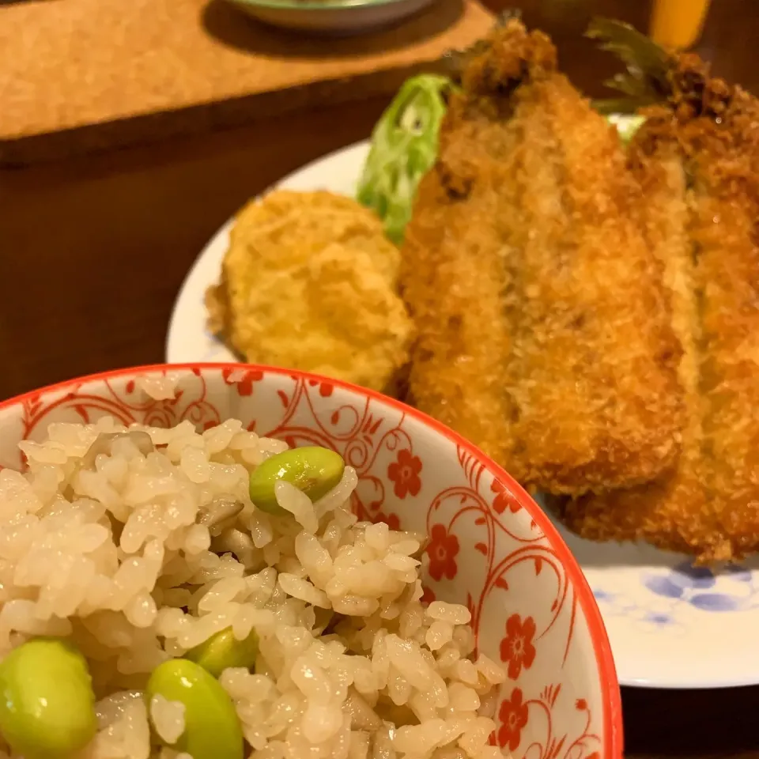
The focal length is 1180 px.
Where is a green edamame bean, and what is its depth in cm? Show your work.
Pixel: (297, 473)
Endpoints: (250, 489), (342, 460)
Apparent span = √((342 - 250)² + (489 - 460)²) = 96 px
True span ≈ 1.6 cm
Depth = focal length · true span / apparent span = 1180 · 1.6 / 96 = 19.7 cm
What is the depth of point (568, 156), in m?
0.294
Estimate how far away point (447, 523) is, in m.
0.205
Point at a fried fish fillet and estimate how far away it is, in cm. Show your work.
Pixel: (539, 285)
Endpoints: (492, 35), (583, 490)
Apparent span = √((583 - 492)² + (490 - 35)²) = 464 px
True span ≈ 11.1 cm
Depth = focal length · true span / apparent span = 1180 · 11.1 / 464 = 28.2 cm
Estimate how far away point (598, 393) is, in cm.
26.5
